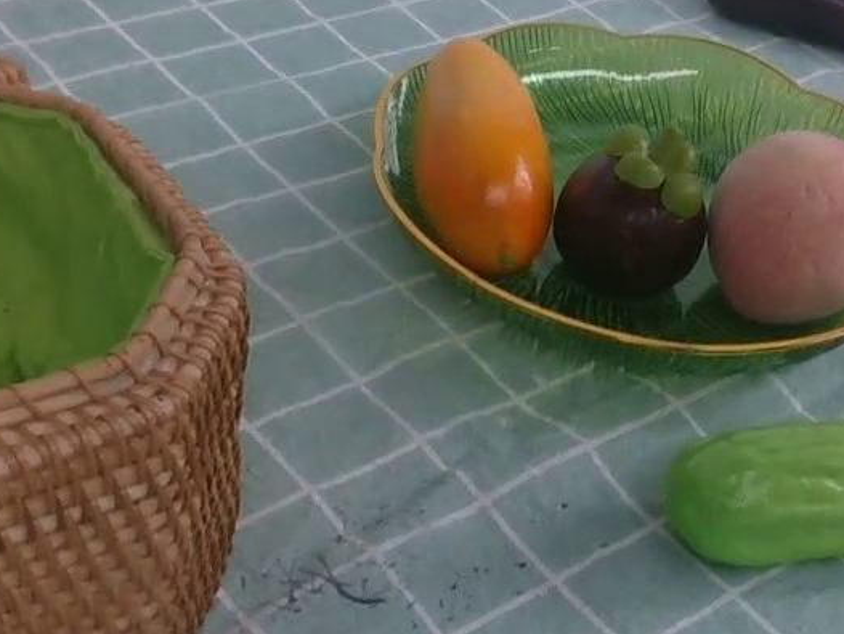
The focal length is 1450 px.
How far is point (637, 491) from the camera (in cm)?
56.1
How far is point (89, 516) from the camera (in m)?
0.37
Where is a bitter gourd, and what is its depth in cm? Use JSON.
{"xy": [795, 491], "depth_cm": 50.9}
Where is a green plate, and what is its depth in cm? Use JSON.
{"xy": [652, 79], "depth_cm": 74.1}
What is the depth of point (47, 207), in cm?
46.1
